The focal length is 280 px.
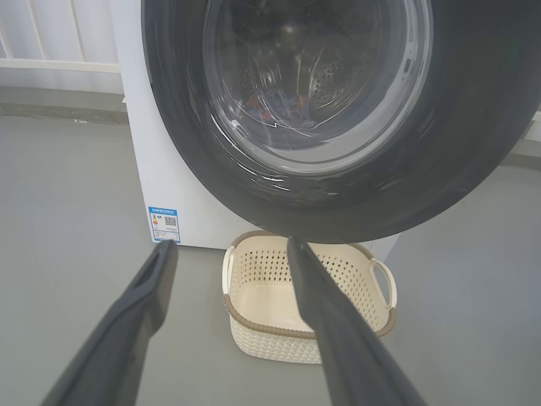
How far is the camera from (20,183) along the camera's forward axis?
0.776 metres

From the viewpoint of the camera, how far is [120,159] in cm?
96.6

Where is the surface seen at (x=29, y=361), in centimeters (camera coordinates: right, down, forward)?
(-40.1, 26.6, 41.4)

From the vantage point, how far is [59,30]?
99.1cm

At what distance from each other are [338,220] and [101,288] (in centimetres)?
49.4

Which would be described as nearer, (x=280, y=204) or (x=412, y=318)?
(x=280, y=204)

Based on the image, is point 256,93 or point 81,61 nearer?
point 256,93

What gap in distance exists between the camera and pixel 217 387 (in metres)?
0.440

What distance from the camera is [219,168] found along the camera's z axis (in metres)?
0.456

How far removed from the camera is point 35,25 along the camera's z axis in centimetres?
95.6

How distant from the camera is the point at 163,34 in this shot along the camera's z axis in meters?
0.355

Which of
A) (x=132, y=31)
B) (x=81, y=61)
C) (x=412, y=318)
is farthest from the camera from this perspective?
(x=81, y=61)

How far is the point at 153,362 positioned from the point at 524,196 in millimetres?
1356

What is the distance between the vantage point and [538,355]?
0.573 m

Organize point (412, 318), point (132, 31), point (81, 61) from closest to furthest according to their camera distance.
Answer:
point (132, 31)
point (412, 318)
point (81, 61)

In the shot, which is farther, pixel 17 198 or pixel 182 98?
pixel 17 198

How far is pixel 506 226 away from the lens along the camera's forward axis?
0.930 meters

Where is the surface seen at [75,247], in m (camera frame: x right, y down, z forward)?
(-0.467, 0.108, 0.617)

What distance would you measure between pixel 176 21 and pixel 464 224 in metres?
0.959

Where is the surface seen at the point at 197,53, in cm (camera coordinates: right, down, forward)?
(-11.1, -22.9, 40.8)

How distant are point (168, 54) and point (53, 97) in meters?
1.204

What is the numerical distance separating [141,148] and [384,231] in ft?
1.407

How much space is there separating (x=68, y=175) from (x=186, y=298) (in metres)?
0.634
